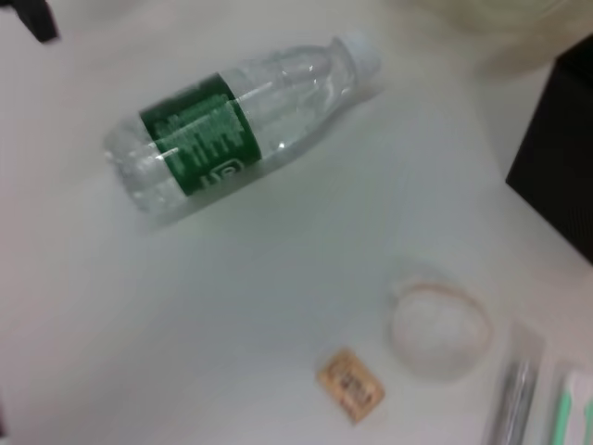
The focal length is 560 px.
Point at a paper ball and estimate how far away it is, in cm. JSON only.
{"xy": [438, 327], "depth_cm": 31.3}
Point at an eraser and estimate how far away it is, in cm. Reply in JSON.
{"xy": [350, 386], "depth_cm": 30.5}
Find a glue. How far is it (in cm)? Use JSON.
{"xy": [511, 409], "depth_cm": 29.2}
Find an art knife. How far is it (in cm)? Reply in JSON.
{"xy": [572, 409], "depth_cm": 28.9}
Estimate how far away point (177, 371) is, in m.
0.32
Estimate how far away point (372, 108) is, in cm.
38.2
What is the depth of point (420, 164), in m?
0.36
